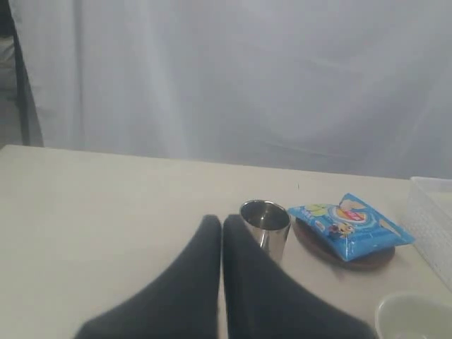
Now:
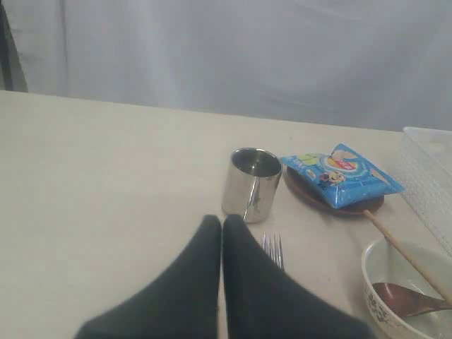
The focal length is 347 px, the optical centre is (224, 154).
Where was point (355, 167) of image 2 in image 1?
[364, 218]
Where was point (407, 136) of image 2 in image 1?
[415, 186]
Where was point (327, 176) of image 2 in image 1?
[336, 227]
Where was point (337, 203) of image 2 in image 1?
[347, 256]
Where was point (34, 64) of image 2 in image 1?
[50, 118]
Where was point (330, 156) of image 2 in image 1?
[339, 206]
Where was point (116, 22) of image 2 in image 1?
[130, 79]
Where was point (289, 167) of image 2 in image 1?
[297, 218]
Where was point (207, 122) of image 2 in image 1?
[215, 173]
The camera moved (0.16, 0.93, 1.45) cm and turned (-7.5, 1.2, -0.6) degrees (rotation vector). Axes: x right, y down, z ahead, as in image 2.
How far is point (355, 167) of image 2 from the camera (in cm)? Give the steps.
Match in image 1: (364, 218)
Lens distortion: small
Without the rotation = (364, 218) rotated by (7.5, -1.2, 0.6) degrees = (353, 173)
Disparity in y = 173 - 167 = 6 px, too small to triangulate
Depth ~ 52.4 cm
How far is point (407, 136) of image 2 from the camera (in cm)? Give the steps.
Match in image 1: (415, 186)
Lens distortion: small
Without the rotation = (415, 186) rotated by (7.5, -1.2, 0.6) degrees = (405, 142)
Disparity in y = 142 - 136 = 6 px, too small to triangulate
Depth ~ 58.2 cm
